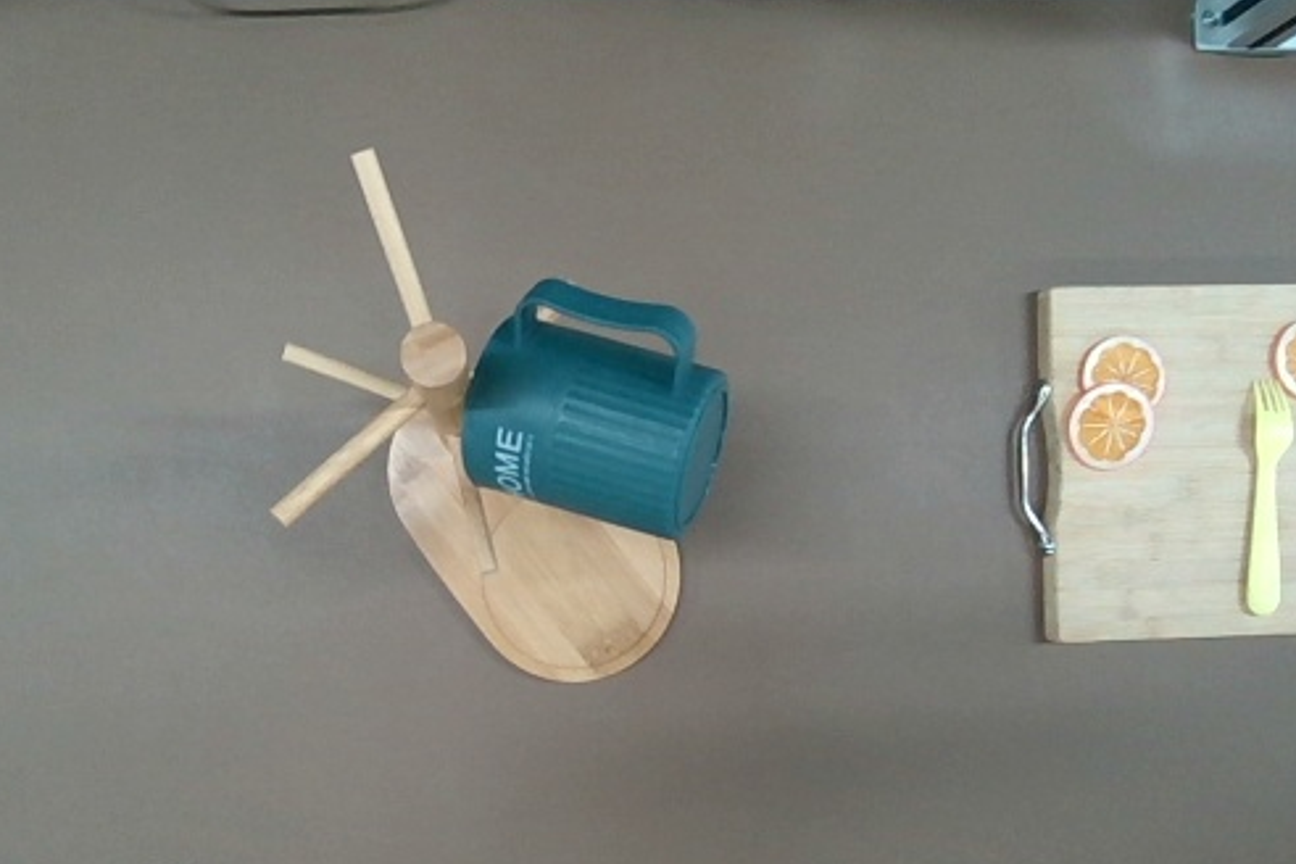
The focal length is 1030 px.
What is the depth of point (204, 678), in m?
0.655
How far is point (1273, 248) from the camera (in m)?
0.703
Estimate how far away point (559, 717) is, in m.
0.672
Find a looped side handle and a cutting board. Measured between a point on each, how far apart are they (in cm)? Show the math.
Looped side handle: pixel (625, 312), depth ≈ 41.4 cm
Cutting board: pixel (1152, 530), depth ≈ 68.4 cm
Difference in the image plane ≈ 38.0 cm
Depth difference = 68.4 - 41.4 = 27.0 cm
Distance = √(difference in the image plane² + depth difference²) = √(38.0² + 27.0²) = 46.6 cm
